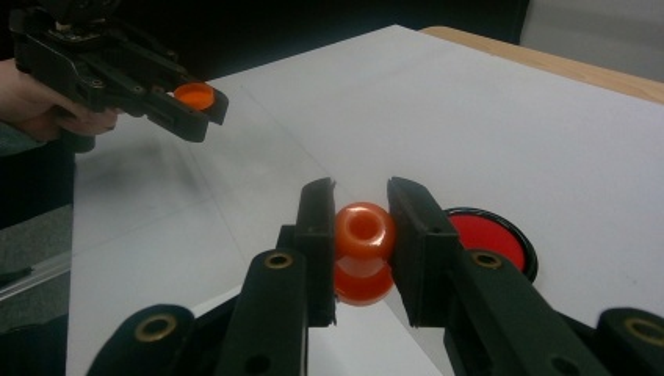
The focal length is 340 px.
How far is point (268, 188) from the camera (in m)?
0.28
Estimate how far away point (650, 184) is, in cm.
24.0
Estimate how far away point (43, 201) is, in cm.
122.5
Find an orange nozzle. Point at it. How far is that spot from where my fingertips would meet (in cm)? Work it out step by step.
Where the fingertips would meet: at (358, 207), depth: about 11.2 cm
Orange nozzle: at (194, 93), depth: about 24.0 cm
Forward = object depth - fingertip depth = 24.0 - 11.2 = 12.8 cm
Right of the fingertips: about -10.5 cm
Down from the fingertips: about -7.3 cm
Straight-line distance = sqrt(forward^2 + right^2 + down^2) = sqrt(12.8^2 + (-10.5)^2 + (-7.3)^2) = 18.1 cm
